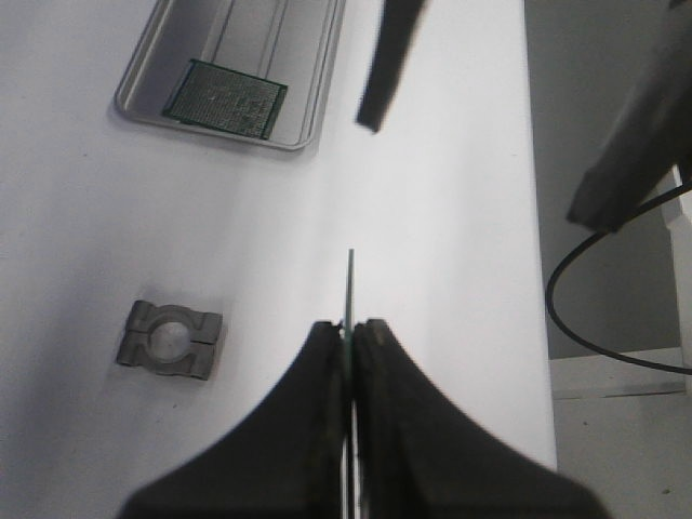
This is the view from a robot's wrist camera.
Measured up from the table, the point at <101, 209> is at 0.0 centimetres.
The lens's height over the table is 32.8 centimetres.
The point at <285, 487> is 26.5 centimetres above the table.
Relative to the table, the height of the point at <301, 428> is 24.9 centimetres.
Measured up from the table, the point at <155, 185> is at 0.0 centimetres.
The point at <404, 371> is 23.3 centimetres above the table.
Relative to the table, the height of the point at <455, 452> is 25.8 centimetres.
